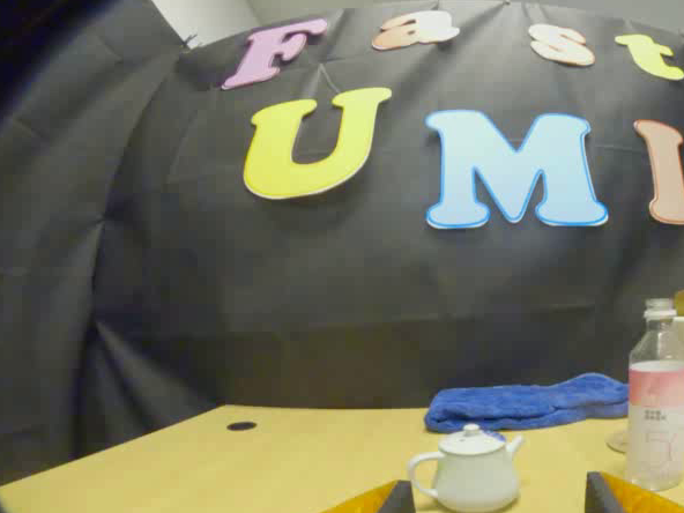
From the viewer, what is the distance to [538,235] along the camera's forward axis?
2.171 ft

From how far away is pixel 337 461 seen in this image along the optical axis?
427 millimetres

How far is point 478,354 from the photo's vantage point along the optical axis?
0.64 metres

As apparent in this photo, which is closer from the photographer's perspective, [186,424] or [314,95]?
[186,424]

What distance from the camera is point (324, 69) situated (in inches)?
39.18

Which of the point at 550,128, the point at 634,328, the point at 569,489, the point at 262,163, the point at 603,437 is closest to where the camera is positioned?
the point at 569,489

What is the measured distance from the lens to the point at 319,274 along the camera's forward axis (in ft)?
2.58

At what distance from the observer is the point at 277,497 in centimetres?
32.1

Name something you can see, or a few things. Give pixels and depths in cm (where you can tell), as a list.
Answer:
- wooden table (135, 475)
- water bottle (659, 396)
- white teapot (468, 470): 25.5 cm

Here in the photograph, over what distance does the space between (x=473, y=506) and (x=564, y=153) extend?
2.584 ft

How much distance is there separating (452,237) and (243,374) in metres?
0.57

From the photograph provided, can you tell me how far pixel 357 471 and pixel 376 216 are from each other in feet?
1.84

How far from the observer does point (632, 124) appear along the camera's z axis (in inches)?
25.71

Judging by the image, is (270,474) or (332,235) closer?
(270,474)

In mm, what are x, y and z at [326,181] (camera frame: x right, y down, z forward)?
(-44, -188, 825)

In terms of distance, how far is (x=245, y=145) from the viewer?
3.134ft

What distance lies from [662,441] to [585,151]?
28.58 inches

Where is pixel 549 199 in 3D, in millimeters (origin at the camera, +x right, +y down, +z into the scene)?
(412, -151, 673)
